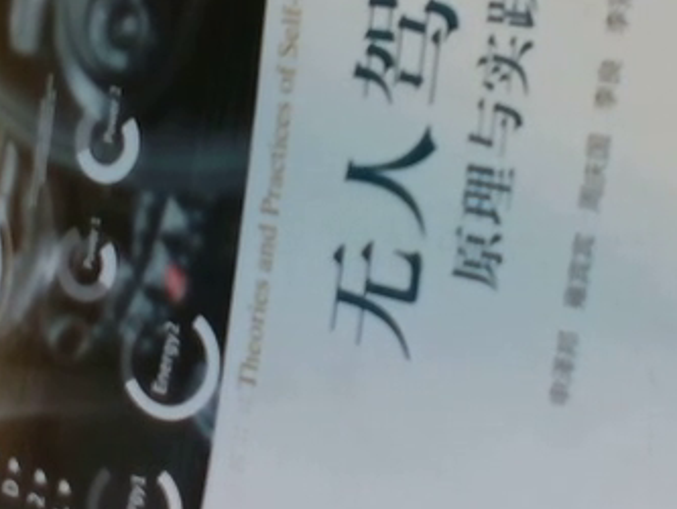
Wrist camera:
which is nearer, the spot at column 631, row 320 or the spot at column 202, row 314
The spot at column 631, row 320
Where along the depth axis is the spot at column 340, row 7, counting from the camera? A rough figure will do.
8 in
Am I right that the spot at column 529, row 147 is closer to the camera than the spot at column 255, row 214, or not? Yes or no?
Yes
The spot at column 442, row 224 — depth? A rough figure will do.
7 in
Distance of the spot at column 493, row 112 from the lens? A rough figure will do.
7 in
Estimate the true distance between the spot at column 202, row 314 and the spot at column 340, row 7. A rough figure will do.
2 in
